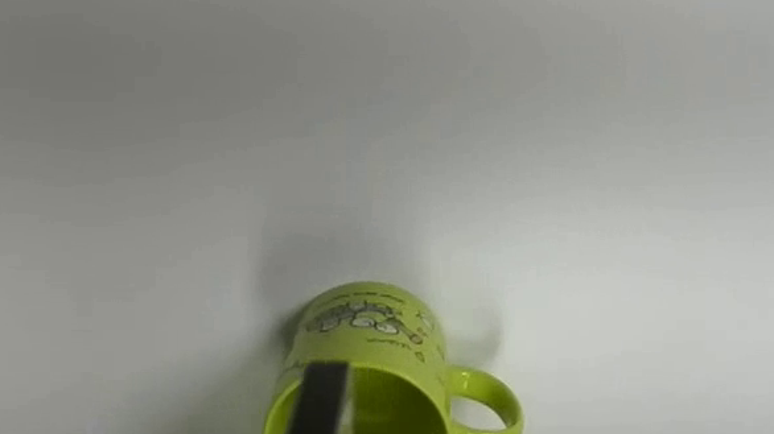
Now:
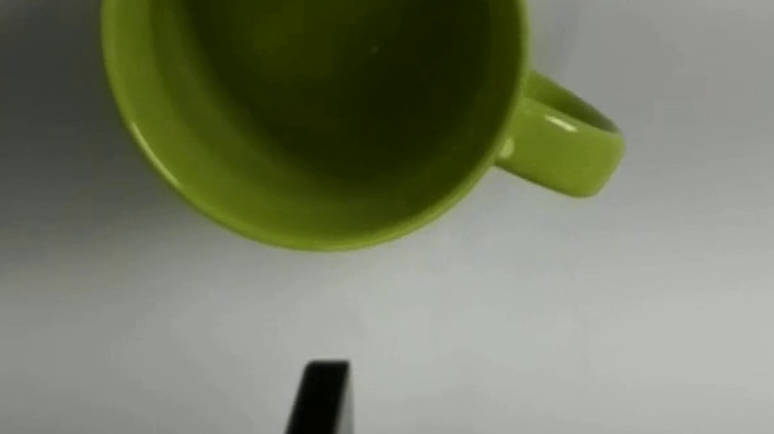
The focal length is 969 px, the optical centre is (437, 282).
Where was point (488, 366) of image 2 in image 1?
out of view
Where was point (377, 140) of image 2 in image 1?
[409, 424]
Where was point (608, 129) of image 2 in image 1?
[515, 415]
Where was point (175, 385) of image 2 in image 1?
out of view
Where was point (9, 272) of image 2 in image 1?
out of view
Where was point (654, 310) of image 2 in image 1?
out of view
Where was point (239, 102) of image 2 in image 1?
hidden
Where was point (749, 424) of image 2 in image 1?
out of view
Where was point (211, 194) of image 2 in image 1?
out of view
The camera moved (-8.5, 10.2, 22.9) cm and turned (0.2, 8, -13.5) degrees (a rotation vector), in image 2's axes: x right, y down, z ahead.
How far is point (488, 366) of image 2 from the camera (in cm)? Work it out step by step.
Match in image 1: out of view, so can't triangulate
Estimated depth ≈ 33.1 cm
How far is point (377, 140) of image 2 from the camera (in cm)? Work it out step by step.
Match in image 1: (409, 424)
Lens distortion: small
With the camera's turn undone = (409, 424) rotated by (-0.2, -8, 13.5) degrees = (240, 403)
Disparity in y = 403 - 140 = 263 px
Pixels from centre = 403 - 282 = 121 px
Depth = (focal length × move down - pixels from centre × move ahead) / disparity = (969 × 10.2 - 121 × 22.9) / 263 = (9883.8 - 2770.9) / 263 = 7112.9 / 263 = 27.0 cm
